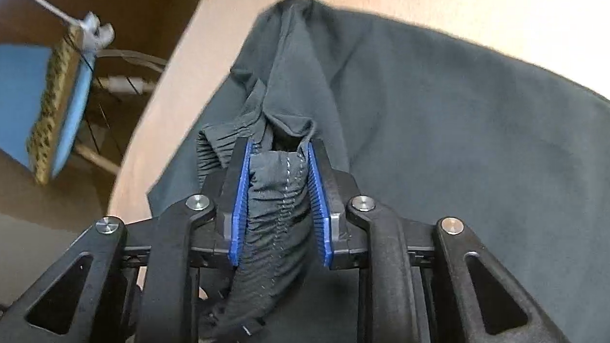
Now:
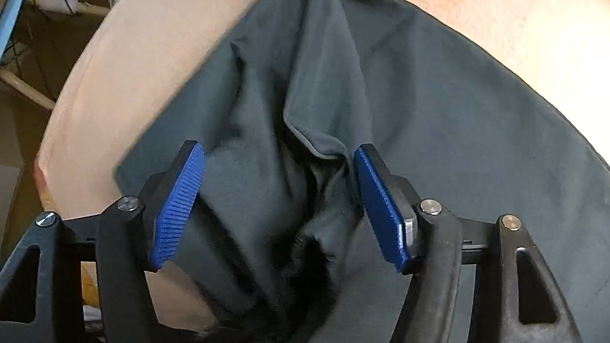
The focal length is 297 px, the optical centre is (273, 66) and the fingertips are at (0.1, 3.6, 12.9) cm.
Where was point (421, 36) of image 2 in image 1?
[383, 40]
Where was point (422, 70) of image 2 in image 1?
[390, 72]
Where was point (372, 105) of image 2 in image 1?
[349, 114]
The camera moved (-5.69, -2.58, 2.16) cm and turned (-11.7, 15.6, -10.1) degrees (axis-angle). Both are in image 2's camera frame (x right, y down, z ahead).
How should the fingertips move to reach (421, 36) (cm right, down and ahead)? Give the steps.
In image 1: (383, 40)
Lens distortion: large, but it mostly cancels out here
Corrected for the turn = (383, 40) rotated by (11.7, -15.6, 10.1) degrees = (308, -7)
Shift in x = 308 - 421 = -113 px
Pixels from centre = 308 - 273 = 35 px
Depth = (focal length * move right - pixels from centre * move ahead) / shift = (297 * (-5.69) - 35 * 2.16) / (-113) = (-1689.93 - 75.6) / (-113) = -1765.53 / (-113) = 15.6 cm
Right of the camera ~ 8.5 cm
Down from the camera ~ -1.8 cm
Offset = (right, down, depth) - fingertips = (8.5, -1.8, 15.6) - (0.1, 3.6, 12.9) = (8.4, -5.4, 2.7) cm
Is that point where the fingertips would close? no
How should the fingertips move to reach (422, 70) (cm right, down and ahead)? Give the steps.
In image 1: (390, 72)
Lens distortion: large, but it mostly cancels out here
Corrected for the turn = (390, 72) rotated by (11.7, -15.6, 10.1) degrees = (307, 25)
Shift in x = 307 - 422 = -115 px
Pixels from centre = 307 - 273 = 34 px
Depth = (focal length * move right - pixels from centre * move ahead) / shift = (297 * (-5.69) - 34 * 2.16) / (-115) = (-1689.93 - 73.44) / (-115) = -1763.37 / (-115) = 15.3 cm
Right of the camera ~ 8.4 cm
Down from the camera ~ 0.2 cm
Offset = (right, down, depth) - fingertips = (8.4, 0.2, 15.3) - (0.1, 3.6, 12.9) = (8.3, -3.4, 2.4) cm
Is that point where the fingertips would close? no
